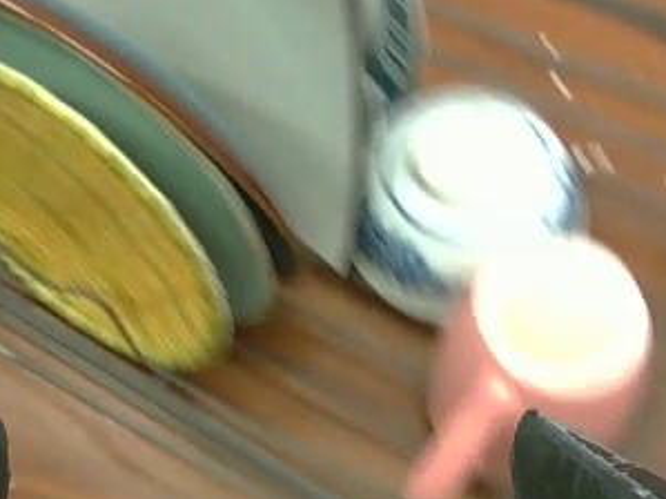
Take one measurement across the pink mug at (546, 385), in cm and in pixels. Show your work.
True size ≈ 7.8 cm
Edge pixels: (434, 359), (636, 406)
Size in pixels = sqrt((636 - 434)^2 + (406 - 359)^2) = 207 px
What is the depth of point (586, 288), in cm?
30.5
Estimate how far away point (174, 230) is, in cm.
31.7
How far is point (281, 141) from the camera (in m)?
0.370
